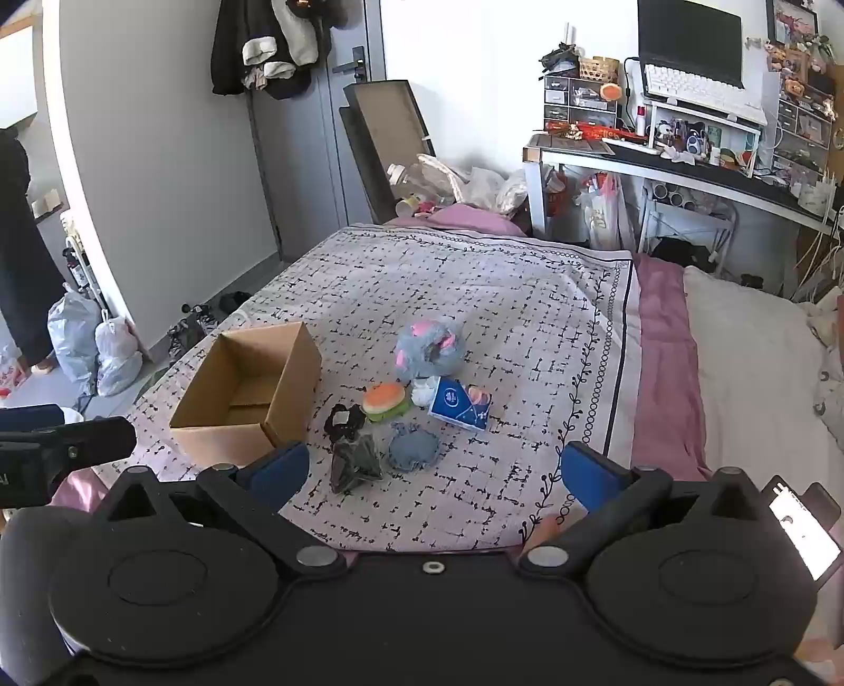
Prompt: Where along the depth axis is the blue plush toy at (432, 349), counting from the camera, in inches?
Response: about 20 inches

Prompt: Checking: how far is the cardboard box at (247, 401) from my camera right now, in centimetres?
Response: about 54 centimetres

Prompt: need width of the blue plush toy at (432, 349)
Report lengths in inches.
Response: about 4 inches

